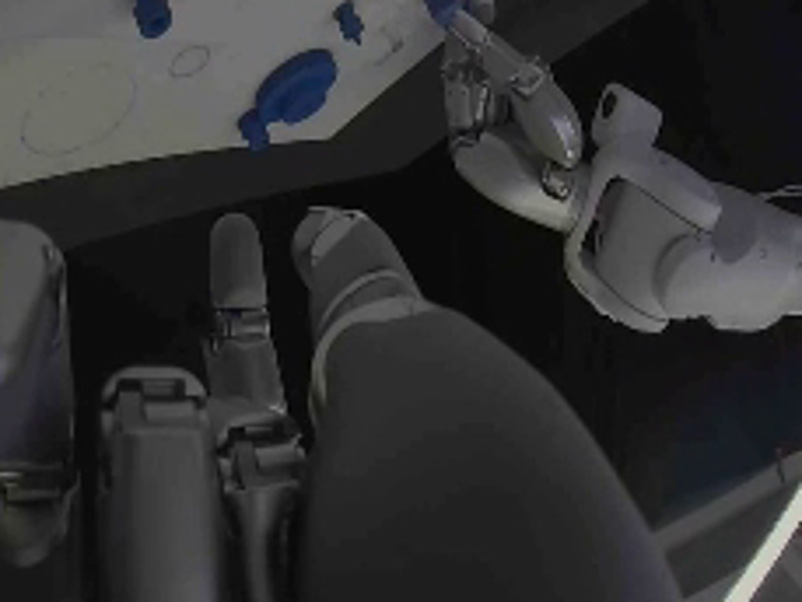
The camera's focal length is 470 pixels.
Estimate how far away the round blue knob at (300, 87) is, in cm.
31.0
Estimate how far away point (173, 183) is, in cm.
35.7
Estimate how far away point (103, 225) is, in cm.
34.3
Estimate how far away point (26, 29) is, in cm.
12.6
